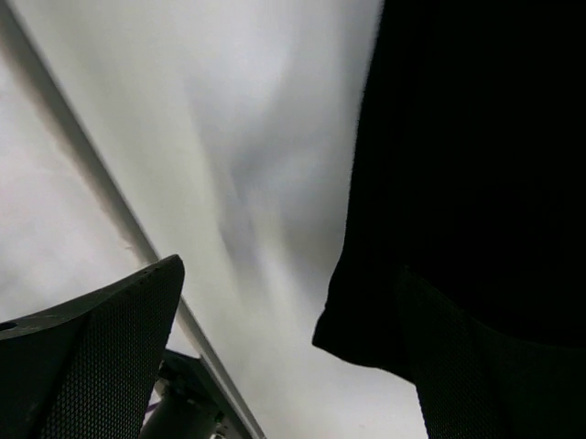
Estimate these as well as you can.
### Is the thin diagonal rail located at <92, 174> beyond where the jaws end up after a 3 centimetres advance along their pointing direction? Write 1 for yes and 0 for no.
1

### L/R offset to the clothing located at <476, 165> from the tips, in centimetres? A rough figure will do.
Should be 6 centimetres to the right.

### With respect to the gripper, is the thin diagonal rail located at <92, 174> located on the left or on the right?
That's left.

